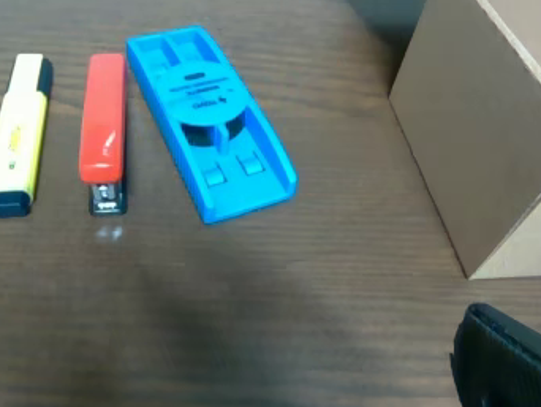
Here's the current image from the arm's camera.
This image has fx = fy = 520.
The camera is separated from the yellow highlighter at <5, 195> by 0.254 m.
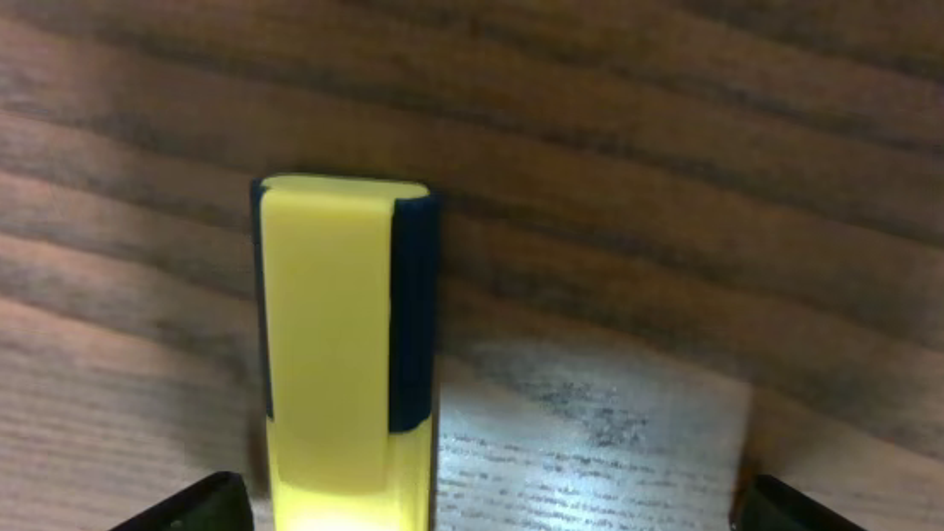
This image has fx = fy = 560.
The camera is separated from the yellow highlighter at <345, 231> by 0.068 m.
